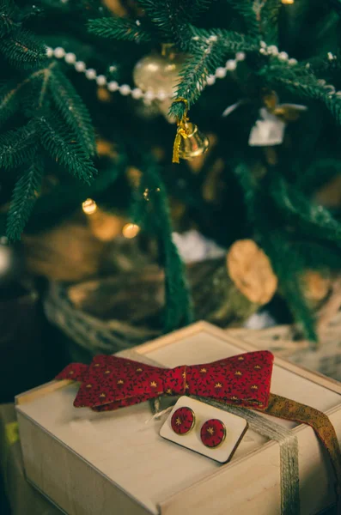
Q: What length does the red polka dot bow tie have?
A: 12.4 cm.
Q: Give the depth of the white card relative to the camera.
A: 45.7 cm.
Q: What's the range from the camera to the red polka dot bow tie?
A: 47.3 cm.
